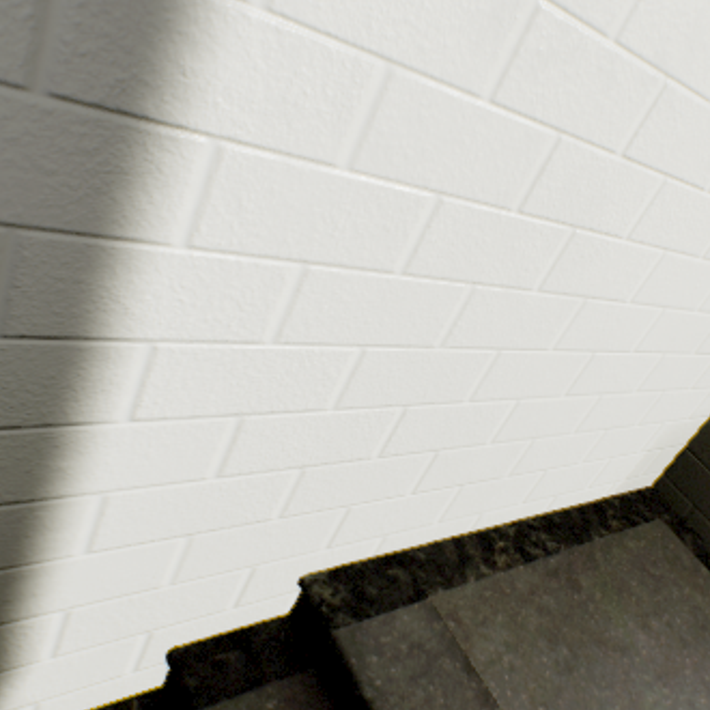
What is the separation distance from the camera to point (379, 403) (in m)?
1.50

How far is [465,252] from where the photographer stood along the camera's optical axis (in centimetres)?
131

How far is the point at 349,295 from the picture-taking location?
1239 mm

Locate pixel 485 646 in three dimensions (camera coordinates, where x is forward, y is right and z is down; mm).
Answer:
(1839, 365, 807)

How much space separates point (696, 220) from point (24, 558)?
162cm

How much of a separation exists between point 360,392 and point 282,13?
754 millimetres

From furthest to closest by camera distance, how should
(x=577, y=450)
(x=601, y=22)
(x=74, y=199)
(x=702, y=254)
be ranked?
(x=577, y=450) > (x=702, y=254) > (x=601, y=22) > (x=74, y=199)

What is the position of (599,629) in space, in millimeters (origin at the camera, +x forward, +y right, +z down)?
(2050, 775, 870)

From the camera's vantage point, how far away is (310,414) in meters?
1.41

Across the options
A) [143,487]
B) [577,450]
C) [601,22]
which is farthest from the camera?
[577,450]

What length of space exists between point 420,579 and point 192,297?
1.21 meters

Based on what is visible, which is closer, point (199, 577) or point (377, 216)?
point (377, 216)

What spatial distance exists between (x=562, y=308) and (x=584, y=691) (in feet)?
3.59

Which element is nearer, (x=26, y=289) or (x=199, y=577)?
(x=26, y=289)

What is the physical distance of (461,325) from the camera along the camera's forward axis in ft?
4.77

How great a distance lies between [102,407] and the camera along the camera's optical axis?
45.3 inches

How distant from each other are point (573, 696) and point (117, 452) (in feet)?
4.55

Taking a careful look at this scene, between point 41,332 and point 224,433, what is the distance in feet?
1.31

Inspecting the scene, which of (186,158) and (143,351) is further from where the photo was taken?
(143,351)

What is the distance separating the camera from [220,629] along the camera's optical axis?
1803 mm

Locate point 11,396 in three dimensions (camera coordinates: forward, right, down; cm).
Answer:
(106, -47, 6)

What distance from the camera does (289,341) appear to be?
124cm

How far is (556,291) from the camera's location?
5.06ft
